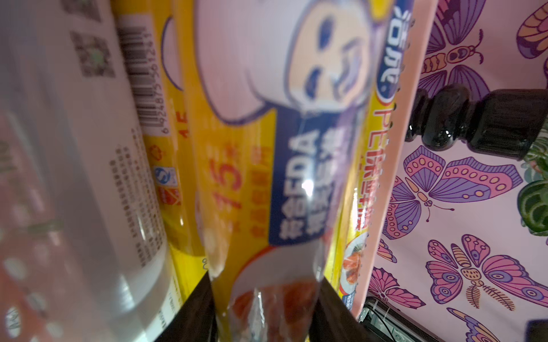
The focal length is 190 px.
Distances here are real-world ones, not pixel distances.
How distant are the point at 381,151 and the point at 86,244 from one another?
15.0cm

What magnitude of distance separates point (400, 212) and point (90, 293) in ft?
1.999

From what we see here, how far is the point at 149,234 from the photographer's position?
3.22 inches

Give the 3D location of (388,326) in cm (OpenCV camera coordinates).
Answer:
(38.1, 46.4, 59.7)

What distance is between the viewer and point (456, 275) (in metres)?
0.455

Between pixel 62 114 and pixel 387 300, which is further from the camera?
pixel 387 300

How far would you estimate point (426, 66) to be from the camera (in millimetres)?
396

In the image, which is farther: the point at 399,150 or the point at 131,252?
the point at 399,150

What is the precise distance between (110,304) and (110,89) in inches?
2.85

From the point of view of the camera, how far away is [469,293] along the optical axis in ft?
1.466

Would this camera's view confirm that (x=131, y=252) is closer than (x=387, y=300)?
Yes

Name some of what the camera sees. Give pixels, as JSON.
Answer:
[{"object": "yellow roll", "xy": [251, 177]}]

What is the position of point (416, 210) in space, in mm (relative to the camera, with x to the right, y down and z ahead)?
(375, 99, 478)

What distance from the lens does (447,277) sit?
46.9 cm

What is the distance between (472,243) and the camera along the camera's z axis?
0.418 meters

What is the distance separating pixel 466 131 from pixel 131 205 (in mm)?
420

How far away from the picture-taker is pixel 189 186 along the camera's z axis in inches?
3.30

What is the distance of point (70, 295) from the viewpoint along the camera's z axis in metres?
0.059
